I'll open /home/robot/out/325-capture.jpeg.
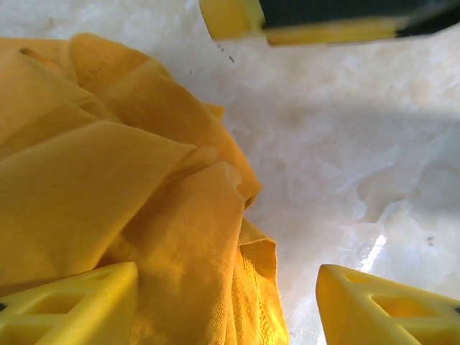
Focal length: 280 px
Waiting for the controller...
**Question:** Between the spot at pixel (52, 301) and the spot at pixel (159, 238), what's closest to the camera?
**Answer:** The spot at pixel (52, 301) is nearer the lens.

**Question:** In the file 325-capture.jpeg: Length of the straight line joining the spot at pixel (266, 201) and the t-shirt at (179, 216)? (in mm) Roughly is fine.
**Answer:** That's roughly 99 mm.

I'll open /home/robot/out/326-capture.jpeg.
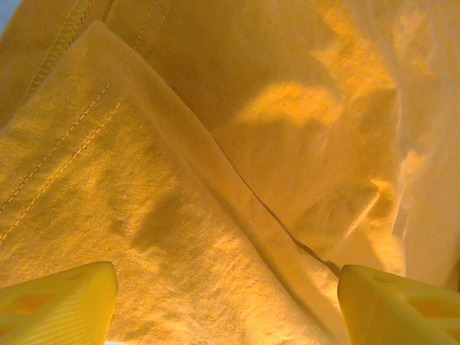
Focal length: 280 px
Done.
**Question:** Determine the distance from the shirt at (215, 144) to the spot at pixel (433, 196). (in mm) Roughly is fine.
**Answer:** ~253 mm

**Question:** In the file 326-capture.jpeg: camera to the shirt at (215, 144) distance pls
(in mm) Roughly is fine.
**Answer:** 149 mm, roughly.

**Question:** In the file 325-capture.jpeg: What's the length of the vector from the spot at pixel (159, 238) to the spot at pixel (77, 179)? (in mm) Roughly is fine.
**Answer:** approx 32 mm

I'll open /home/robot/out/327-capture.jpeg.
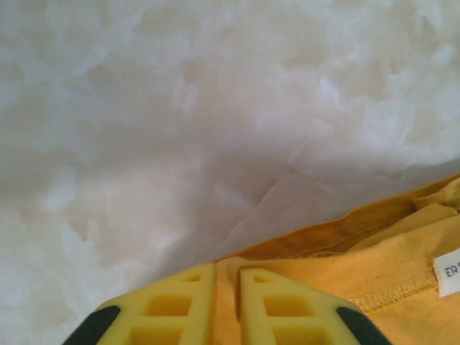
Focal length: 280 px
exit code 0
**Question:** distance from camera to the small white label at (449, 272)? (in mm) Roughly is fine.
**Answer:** About 131 mm from the camera.

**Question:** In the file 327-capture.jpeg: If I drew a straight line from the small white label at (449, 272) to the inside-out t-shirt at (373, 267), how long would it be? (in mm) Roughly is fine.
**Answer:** It comes to 34 mm.

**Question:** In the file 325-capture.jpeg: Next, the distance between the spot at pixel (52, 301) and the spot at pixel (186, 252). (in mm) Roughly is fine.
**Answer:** Just about 40 mm.

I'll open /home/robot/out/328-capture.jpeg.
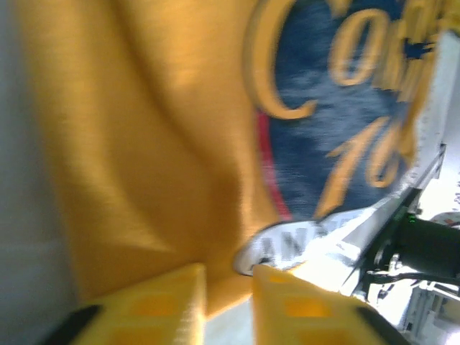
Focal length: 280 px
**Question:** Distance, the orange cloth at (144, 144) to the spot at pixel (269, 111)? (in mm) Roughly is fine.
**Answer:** About 42 mm, straight-line.

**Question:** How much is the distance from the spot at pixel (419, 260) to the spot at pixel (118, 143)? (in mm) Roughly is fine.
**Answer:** I get 350 mm.

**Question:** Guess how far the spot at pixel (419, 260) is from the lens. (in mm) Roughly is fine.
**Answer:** The spot at pixel (419, 260) sits about 304 mm away.

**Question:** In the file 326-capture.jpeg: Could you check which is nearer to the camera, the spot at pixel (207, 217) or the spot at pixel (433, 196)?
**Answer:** The spot at pixel (207, 217) is closer to the camera.

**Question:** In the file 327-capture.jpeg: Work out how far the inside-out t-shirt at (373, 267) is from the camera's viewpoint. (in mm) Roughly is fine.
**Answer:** Estimated at 133 mm.

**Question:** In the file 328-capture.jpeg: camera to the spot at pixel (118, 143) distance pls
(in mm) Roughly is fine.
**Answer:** I'd say 67 mm.

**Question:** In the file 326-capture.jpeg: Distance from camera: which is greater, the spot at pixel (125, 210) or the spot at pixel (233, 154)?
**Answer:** The spot at pixel (233, 154) is farther.

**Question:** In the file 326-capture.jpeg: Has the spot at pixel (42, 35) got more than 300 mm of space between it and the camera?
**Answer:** No.

